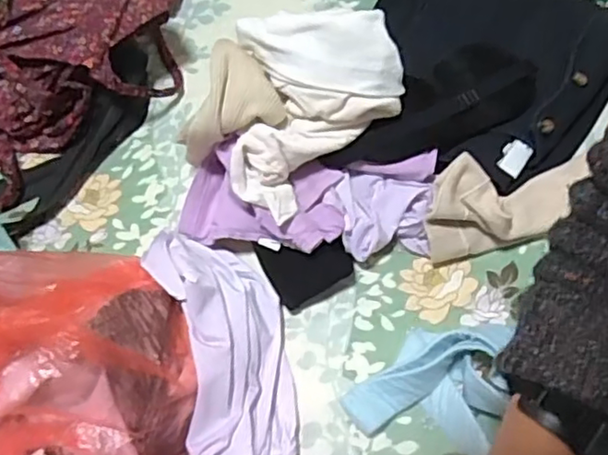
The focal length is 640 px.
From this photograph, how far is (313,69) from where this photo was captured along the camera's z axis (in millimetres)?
516

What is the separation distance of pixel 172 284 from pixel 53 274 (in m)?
0.089

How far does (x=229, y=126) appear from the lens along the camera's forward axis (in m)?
0.531

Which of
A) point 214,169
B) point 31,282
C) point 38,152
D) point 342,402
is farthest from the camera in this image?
point 38,152

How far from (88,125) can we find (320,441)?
37.8 cm

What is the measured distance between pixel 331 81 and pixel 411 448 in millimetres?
303

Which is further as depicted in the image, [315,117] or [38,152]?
[38,152]

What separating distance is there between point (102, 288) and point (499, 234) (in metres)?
0.334

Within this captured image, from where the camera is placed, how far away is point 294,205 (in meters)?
0.551

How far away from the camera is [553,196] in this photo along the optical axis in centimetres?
56.7

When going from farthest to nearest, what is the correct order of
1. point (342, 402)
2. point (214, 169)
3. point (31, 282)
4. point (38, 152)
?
point (38, 152) > point (214, 169) > point (342, 402) > point (31, 282)

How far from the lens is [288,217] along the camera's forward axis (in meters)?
0.541

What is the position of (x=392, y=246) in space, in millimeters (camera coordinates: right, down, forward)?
(81, 17, 586)

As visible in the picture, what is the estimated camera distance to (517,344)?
358 mm

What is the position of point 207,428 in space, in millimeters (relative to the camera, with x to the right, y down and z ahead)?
(-73, 152, 493)

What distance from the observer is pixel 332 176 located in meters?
0.563

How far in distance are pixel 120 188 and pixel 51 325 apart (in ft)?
0.774

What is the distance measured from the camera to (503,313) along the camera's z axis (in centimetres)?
56.2

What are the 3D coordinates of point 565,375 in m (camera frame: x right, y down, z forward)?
(0.135, 0.076, 0.335)

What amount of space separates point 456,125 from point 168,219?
0.283 meters

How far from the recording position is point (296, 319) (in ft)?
1.856

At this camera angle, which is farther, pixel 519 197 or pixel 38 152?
pixel 38 152

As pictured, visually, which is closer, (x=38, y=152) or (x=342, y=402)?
(x=342, y=402)
